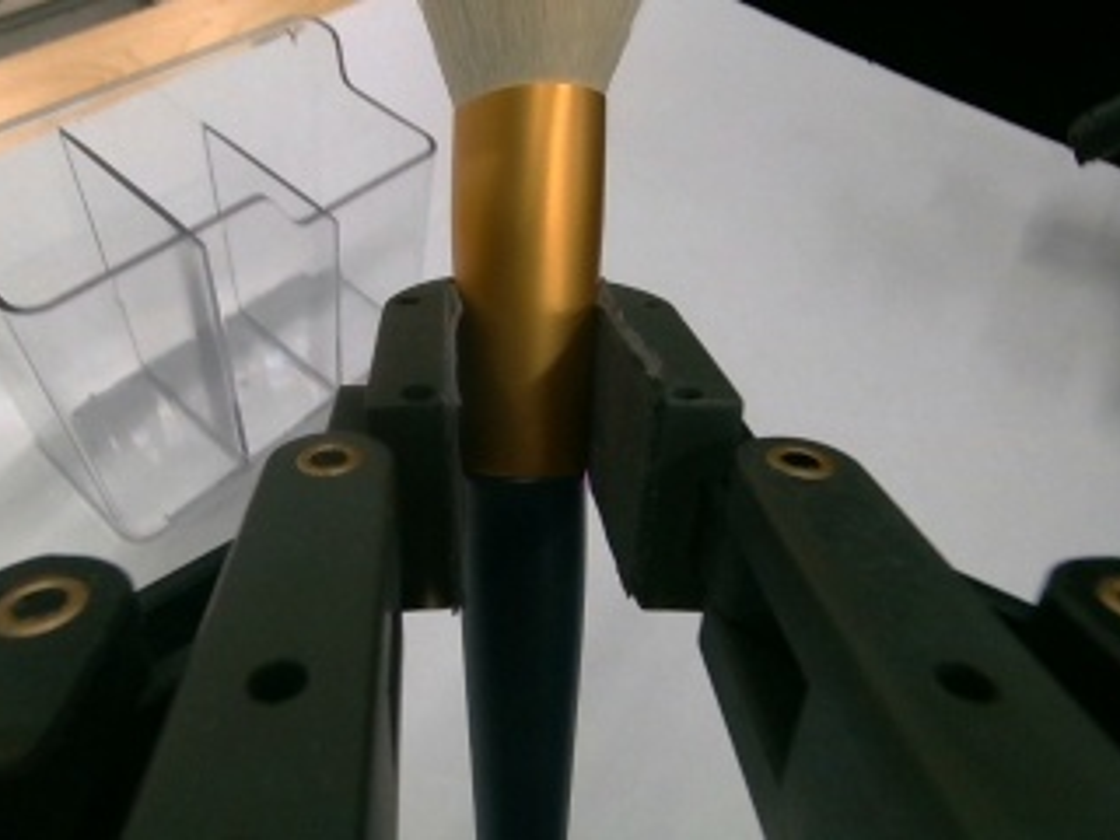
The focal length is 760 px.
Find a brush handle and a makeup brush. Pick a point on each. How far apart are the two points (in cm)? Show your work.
Brush handle: at (523, 551), depth: about 10.9 cm
Makeup brush: at (526, 50), depth: about 9.8 cm
Offset in the image plane: about 6.7 cm
Depth offset = 10.9 - 9.8 = 1.1 cm
Straight-line distance = sqrt(offset in the image plane^2 + depth offset^2) = sqrt(6.7^2 + 1.1^2) = 6.8 cm
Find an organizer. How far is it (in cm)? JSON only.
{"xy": [166, 229], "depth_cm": 18.4}
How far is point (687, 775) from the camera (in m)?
0.21
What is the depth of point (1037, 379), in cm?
32.3
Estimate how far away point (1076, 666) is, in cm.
6.0
